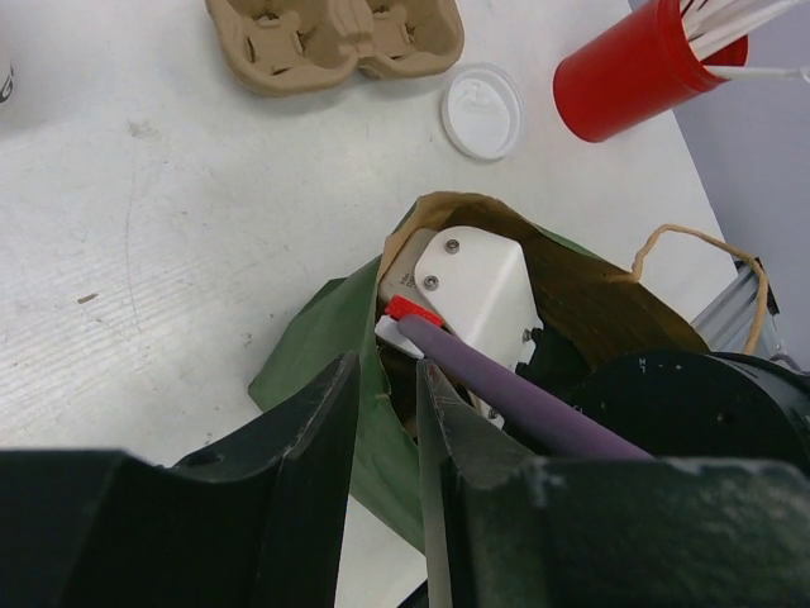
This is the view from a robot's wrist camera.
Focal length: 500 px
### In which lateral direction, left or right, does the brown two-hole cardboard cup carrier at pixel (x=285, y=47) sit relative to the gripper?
Left.

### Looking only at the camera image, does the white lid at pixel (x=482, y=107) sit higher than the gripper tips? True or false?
True.

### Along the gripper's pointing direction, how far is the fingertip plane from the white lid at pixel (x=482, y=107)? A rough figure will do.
Around 0.40 m.

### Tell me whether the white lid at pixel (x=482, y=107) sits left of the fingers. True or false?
False.

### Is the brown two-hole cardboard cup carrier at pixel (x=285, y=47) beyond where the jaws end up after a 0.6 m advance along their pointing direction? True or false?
False.

